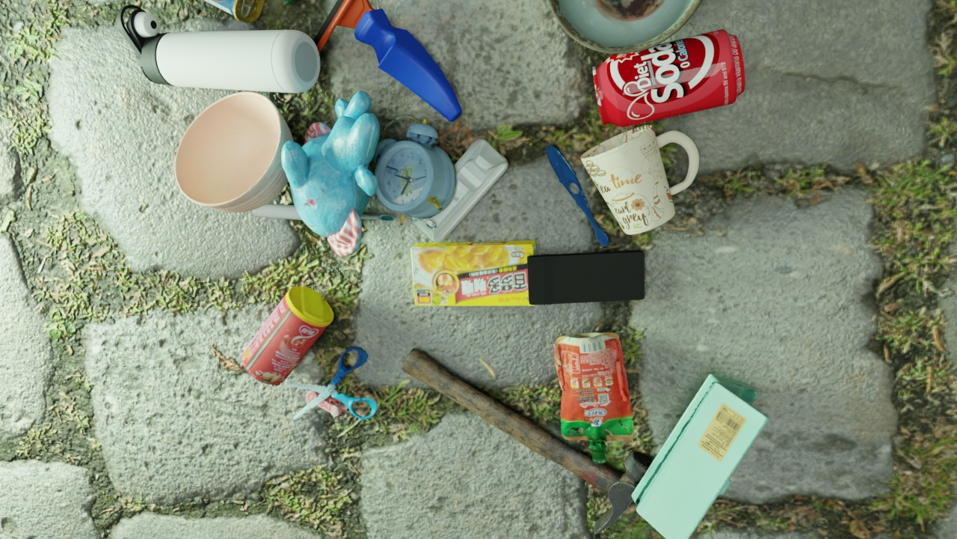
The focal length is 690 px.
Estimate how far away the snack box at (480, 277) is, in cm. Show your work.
Edge pixels: (412, 273), (528, 273)
Real size ~ 13.9 cm
Size in pixels = 528 - 412 = 116 px
Depth = focal length * real size / size in pixels = 690 * 13.9 / 116 = 82.7 cm
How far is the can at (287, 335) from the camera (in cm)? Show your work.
Edge pixels: (319, 294), (253, 377)
Real size ~ 13.8 cm
Size in pixels = sqrt((319 - 253)**2 + (377 - 294)**2) = 106 px
Depth = focal length * real size / size in pixels = 690 * 13.8 / 106 = 89.8 cm
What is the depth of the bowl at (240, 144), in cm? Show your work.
Edge pixels: (236, 92), (236, 212)
Real size ~ 14.4 cm
Size in pixels = 212 - 92 = 120 px
Depth = focal length * real size / size in pixels = 690 * 14.4 / 120 = 82.8 cm
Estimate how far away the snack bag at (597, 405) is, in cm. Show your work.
Edge pixels: (587, 333), (600, 463)
Real size ~ 15.5 cm
Size in pixels = sqrt((600 - 587)**2 + (463 - 333)**2) = 131 px
Depth = focal length * real size / size in pixels = 690 * 15.5 / 131 = 81.6 cm
